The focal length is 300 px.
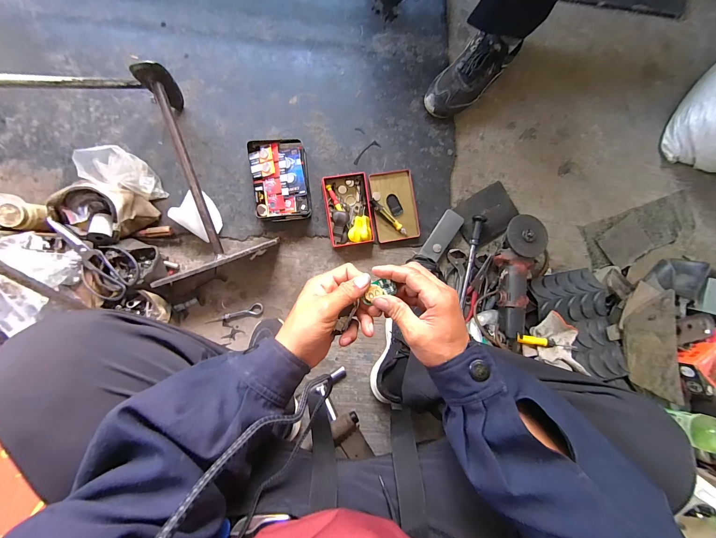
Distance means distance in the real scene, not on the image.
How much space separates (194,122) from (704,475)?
1217 millimetres

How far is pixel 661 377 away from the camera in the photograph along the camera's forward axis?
2.225 ft

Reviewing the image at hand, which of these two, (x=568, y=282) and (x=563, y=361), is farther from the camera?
(x=568, y=282)

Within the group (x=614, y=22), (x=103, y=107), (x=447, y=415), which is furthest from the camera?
(x=614, y=22)

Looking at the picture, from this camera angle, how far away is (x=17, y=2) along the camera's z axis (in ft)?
1.92

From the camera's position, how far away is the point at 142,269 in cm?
57.8

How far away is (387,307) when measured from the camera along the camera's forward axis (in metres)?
0.34

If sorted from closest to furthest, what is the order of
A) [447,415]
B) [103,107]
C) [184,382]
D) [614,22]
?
1. [184,382]
2. [447,415]
3. [103,107]
4. [614,22]

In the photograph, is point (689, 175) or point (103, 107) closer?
point (103, 107)

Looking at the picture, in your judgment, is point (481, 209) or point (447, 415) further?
point (481, 209)

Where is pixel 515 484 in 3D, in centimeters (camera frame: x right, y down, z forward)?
(14.2, 19.4, 27.3)

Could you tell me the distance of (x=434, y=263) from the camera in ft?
2.29

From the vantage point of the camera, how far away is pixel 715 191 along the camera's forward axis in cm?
76.5

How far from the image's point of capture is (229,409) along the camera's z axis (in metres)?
0.28

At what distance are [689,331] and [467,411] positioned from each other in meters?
0.76

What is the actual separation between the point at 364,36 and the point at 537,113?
1.493 ft

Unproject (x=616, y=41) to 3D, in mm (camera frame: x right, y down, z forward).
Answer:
(633, -557, 743)

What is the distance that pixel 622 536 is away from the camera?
0.805 feet

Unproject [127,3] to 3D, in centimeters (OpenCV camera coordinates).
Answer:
(-46.7, -53.8, 61.4)

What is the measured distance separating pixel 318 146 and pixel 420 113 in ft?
0.82

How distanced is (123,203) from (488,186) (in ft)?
2.53

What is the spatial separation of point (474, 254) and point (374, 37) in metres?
0.54

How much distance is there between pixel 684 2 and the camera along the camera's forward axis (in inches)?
27.92
